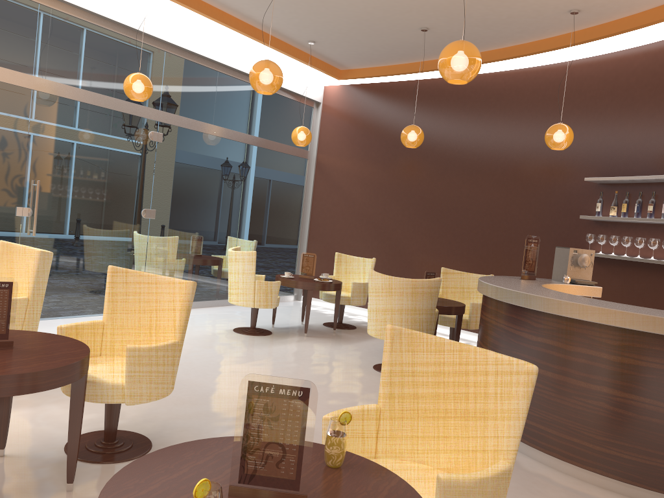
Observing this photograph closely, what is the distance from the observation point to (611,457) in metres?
3.45

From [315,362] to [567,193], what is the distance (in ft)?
12.7

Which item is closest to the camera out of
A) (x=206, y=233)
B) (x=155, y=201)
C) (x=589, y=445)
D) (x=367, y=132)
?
(x=589, y=445)

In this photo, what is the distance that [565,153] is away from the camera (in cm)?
727

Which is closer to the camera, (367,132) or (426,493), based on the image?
(426,493)

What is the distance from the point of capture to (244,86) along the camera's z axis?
8607 millimetres

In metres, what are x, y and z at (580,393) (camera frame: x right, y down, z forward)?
(1.55, 0.90, 3.58)

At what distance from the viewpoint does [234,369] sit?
5268 mm

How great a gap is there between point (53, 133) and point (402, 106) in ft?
16.8

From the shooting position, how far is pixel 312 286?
7083 mm

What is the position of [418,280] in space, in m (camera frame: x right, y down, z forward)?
(0.82, 0.30, 5.48)

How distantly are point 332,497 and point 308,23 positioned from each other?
6.97 metres

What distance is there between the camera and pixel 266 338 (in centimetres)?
676

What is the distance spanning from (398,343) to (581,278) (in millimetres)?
3753

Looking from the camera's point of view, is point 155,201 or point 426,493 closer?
point 426,493

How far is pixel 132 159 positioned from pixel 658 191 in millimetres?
6099

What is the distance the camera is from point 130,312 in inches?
143

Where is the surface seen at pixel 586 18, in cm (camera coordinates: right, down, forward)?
(284, -257, 641)

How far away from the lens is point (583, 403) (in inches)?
141

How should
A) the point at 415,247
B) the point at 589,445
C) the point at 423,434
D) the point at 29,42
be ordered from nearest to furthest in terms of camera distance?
the point at 423,434 < the point at 589,445 < the point at 29,42 < the point at 415,247

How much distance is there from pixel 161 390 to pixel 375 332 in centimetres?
285

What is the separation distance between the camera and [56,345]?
9.37 ft

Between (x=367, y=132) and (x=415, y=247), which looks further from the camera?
(x=367, y=132)
